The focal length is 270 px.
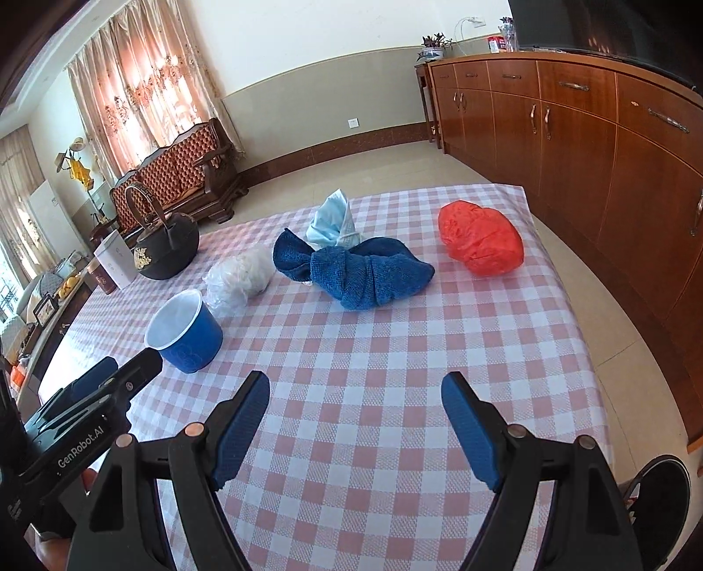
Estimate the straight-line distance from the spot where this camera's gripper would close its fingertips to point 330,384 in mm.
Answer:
73

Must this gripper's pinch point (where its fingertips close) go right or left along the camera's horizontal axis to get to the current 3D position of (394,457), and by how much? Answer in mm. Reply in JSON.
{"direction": "right", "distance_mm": 24}

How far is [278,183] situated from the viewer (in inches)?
85.90

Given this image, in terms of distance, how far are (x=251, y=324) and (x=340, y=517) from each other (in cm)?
20.3

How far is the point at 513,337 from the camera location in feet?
0.582

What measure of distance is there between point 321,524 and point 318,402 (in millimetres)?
90

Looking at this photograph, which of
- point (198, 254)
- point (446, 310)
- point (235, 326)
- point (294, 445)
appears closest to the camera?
point (294, 445)

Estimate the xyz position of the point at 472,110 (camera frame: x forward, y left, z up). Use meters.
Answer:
(1.143, -0.675, 1.102)

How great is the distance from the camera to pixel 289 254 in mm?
222

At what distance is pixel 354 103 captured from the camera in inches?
76.16

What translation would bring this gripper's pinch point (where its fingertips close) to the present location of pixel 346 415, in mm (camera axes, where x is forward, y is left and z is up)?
(45, 6, -41)

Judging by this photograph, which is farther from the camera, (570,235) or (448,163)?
(448,163)

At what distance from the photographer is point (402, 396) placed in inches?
6.82

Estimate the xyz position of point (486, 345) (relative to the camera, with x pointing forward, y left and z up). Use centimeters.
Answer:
(18.1, -9.8, -3.1)

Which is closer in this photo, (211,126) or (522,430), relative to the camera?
(522,430)

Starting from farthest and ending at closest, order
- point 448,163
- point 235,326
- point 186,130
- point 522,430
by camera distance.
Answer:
point 186,130 > point 448,163 > point 235,326 > point 522,430

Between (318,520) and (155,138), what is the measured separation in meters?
3.155

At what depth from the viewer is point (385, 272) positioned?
0.696ft

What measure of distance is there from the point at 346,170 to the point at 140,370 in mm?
2142

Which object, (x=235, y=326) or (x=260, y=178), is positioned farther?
(x=260, y=178)

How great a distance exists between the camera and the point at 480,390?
0.160 m

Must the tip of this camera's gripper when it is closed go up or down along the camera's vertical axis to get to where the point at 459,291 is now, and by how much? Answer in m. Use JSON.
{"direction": "up", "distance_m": 0.046}

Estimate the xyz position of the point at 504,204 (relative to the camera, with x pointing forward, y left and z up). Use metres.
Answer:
(0.304, -0.200, 0.132)

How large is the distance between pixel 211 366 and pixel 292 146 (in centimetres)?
249.6

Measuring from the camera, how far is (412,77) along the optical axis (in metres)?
1.736

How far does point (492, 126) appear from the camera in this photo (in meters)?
1.034
